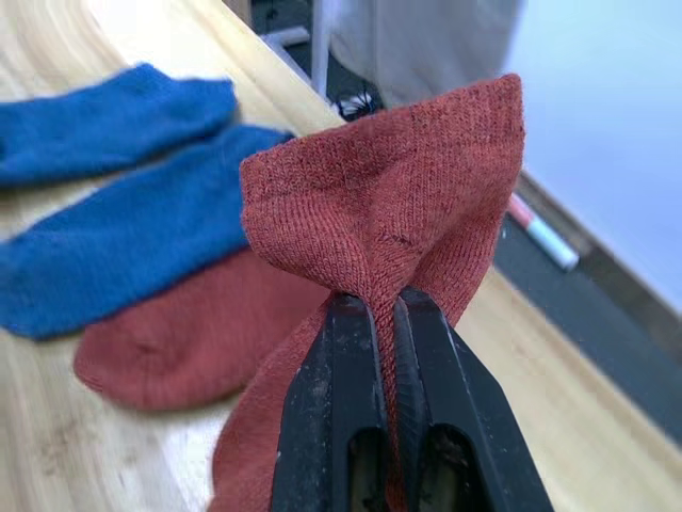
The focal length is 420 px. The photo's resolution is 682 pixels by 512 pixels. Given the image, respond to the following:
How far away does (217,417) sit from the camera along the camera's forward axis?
17.6 cm

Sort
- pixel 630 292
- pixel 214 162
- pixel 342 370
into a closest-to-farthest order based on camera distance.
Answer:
pixel 342 370 → pixel 214 162 → pixel 630 292

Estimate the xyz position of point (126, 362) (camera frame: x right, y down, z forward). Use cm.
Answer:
(-9.2, 4.6, 17.6)

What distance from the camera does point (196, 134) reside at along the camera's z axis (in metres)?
0.251

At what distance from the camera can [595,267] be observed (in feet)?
3.423

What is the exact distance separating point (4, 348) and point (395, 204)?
7.71 inches

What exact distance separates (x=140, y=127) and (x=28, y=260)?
10.3 cm

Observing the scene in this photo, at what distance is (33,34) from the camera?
30.9 cm

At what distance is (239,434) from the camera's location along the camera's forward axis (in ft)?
0.388

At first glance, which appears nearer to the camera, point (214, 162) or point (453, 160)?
point (453, 160)

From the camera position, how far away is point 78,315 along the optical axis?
185 millimetres

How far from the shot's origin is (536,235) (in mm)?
1088

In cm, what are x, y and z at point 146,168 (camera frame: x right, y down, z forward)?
(-11.7, -5.1, 24.7)

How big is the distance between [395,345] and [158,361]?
0.132m

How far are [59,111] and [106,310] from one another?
0.495 ft

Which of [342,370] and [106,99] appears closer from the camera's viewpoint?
[342,370]

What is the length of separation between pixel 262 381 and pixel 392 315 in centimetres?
4.4

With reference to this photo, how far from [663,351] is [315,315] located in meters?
1.172

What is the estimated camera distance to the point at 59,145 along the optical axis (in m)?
0.238

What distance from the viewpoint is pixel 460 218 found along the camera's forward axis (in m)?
0.104

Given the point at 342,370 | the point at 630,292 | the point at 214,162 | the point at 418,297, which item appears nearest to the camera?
the point at 342,370

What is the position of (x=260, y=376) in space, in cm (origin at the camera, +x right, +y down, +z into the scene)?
(-2.2, 3.3, 11.2)
